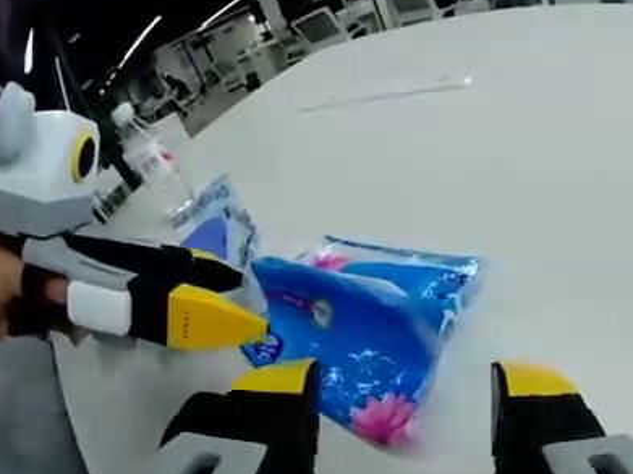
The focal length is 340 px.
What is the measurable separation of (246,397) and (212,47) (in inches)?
253.67

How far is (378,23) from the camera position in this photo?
313.4cm

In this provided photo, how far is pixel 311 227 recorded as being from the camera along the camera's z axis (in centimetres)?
28.6

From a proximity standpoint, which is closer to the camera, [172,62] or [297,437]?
[297,437]

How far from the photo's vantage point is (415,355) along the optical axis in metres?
0.147

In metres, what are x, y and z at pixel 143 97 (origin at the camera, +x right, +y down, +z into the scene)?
(-3.372, -2.412, 5.369)

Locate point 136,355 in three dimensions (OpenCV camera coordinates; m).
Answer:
(-0.177, 0.111, 0.278)

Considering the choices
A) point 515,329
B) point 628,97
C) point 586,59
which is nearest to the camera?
point 515,329

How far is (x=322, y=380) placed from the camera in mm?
170

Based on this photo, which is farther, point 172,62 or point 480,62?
point 172,62

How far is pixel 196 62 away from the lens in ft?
17.647

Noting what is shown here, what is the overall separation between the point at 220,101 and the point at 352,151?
18.179 ft

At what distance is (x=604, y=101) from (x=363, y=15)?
146.63 inches

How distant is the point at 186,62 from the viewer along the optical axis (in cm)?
534.7

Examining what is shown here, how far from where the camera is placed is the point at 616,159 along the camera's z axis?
0.561 feet

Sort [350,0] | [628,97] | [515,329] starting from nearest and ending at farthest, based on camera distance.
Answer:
1. [515,329]
2. [628,97]
3. [350,0]

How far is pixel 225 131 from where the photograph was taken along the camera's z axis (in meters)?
0.734

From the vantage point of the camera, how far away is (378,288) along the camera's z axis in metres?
0.165

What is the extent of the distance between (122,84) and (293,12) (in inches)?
168.03

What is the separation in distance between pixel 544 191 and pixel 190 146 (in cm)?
82.0

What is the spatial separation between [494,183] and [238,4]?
656.3cm

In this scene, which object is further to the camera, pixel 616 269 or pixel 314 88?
pixel 314 88

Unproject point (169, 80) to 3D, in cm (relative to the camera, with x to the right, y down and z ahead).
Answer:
(-289.2, -274.5, 541.6)
